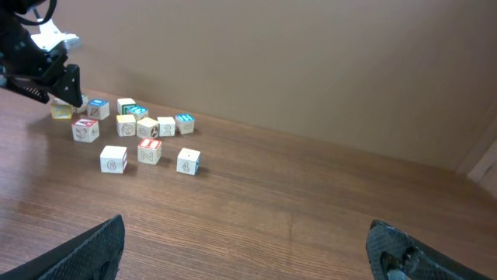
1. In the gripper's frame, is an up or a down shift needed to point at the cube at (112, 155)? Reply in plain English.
You'd move down.
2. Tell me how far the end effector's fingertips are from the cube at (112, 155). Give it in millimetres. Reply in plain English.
Close to 330 millimeters.
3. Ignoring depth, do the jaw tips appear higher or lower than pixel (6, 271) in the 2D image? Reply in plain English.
The jaw tips are higher in the 2D image.
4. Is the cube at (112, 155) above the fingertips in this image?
Yes.
